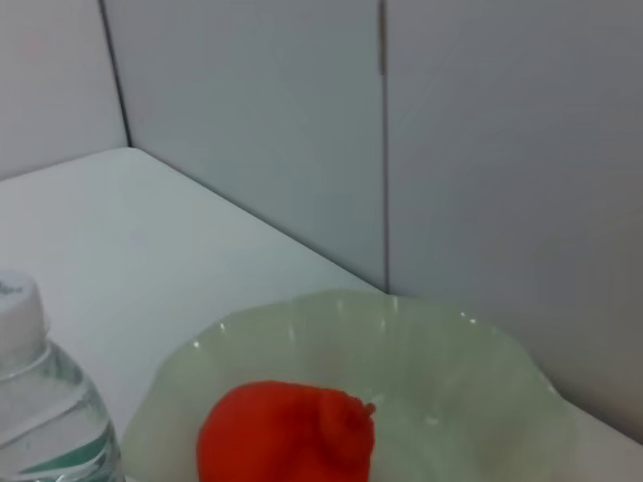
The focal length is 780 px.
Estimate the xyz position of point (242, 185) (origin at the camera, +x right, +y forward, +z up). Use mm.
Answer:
(-72, 709, 50)

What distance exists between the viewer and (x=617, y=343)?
0.435m

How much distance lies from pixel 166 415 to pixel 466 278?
0.214 meters

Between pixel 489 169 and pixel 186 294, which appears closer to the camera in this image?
pixel 489 169

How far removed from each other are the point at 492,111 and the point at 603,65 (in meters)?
0.076

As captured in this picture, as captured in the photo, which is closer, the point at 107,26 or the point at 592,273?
the point at 592,273

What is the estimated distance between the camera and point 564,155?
1.366 feet

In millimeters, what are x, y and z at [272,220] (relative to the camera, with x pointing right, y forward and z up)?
(-43, 690, 18)

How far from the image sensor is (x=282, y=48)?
1.913ft

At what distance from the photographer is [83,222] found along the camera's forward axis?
0.712 meters

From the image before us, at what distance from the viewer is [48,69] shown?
0.785m

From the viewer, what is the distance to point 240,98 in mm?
656

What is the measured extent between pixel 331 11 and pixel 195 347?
239mm

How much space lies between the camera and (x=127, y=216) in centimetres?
72.1

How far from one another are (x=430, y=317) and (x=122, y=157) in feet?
1.573

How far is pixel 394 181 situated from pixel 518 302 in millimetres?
119

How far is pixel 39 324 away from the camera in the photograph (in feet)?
0.914

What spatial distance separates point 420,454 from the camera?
0.438 meters

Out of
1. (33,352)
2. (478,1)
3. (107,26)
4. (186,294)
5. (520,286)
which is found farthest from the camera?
(107,26)

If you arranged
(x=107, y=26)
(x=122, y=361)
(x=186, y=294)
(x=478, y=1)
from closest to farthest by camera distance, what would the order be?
(x=478, y=1), (x=122, y=361), (x=186, y=294), (x=107, y=26)

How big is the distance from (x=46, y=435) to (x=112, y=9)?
587 millimetres

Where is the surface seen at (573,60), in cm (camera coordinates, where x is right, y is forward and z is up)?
(12.5, 39.2, 8.9)

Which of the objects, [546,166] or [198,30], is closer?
[546,166]
